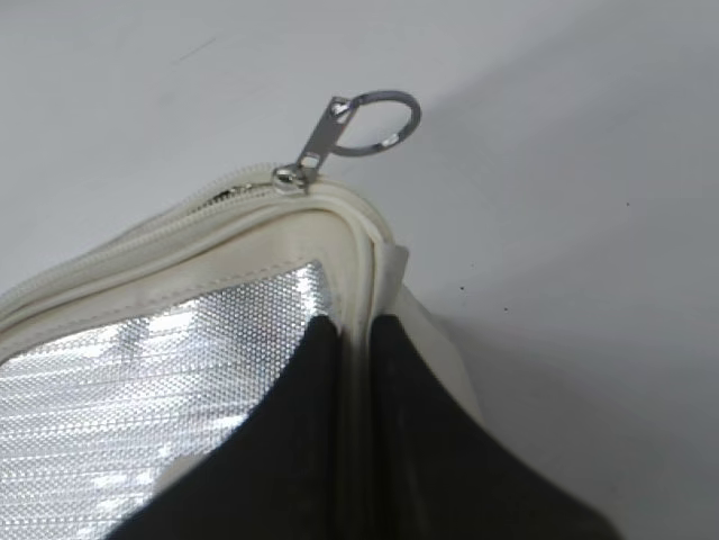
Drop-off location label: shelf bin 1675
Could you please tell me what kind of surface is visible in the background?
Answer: It is a plain, smooth, pale grey or white surface with a few tiny dark specks.
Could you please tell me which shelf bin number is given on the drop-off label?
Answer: The label gives shelf bin 1675.
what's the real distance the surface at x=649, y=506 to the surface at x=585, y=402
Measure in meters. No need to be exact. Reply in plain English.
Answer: Around 0.04 m, point to point.
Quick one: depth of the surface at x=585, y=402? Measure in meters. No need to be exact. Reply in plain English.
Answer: The depth is 0.20 m.
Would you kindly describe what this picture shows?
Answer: A cream-coloured zippered bag or pouch with a shiny silver textured panel and a metal ring on its zip pull is seen against a pale surface, with dark gripper fingers at its edge.
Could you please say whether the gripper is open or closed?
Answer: The gripper looks nearly closed, with its dark fingertips pinching the edge of the cream-coloured item.
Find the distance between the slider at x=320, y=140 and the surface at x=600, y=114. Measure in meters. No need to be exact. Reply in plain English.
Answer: Roughly 0.13 m in a straight line.
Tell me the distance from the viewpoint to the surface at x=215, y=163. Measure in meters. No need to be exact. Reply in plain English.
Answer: It's roughly 0.31 m from the lens.
